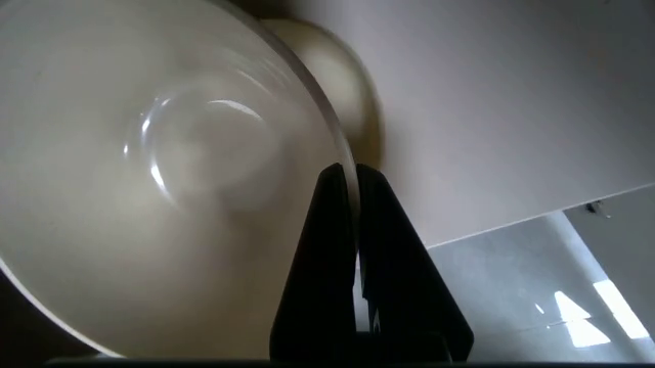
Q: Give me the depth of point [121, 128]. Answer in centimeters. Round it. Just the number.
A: 18
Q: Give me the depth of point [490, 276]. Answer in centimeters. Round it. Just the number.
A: 53
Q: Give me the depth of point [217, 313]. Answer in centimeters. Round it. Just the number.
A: 17
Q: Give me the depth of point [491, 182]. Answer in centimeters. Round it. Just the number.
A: 16
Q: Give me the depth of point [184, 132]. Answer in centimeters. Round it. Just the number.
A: 18
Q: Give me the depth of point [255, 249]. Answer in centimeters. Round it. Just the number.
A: 18
